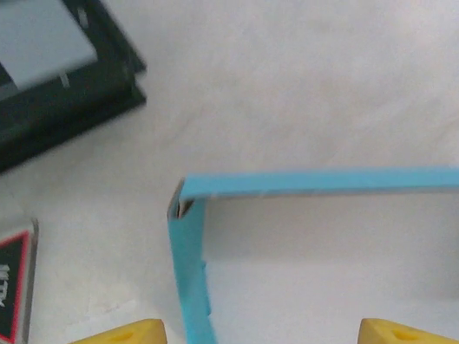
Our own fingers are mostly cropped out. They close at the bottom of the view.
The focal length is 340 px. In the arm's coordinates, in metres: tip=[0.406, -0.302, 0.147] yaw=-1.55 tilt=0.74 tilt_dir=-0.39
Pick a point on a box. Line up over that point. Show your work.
Box: pixel (359, 179)
Where the gripper would land: (191, 307)
Error right in the picture ≈ 0.040 m
Error up in the picture ≈ 0.052 m
Picture right, in the arm's axes = (cos(yaw), sin(yaw)) = (cos(-1.55), sin(-1.55)) = (0.021, -1.000)
Picture up, in the arm's axes = (-sin(yaw), cos(yaw)) = (1.000, 0.021)
Move = error right * picture right + error up * picture up = 0.040 * (0.021, -1.000) + 0.052 * (1.000, 0.021) = (0.053, -0.039) m
Target = tip + move = (0.406, -0.302) + (0.053, -0.039) = (0.459, -0.341) m
Length of the move = sqrt(0.053^2 + (-0.039)^2) = 0.066 m
Lined up to begin with (within 0.02 m)? 0.066 >= 0.02, so no
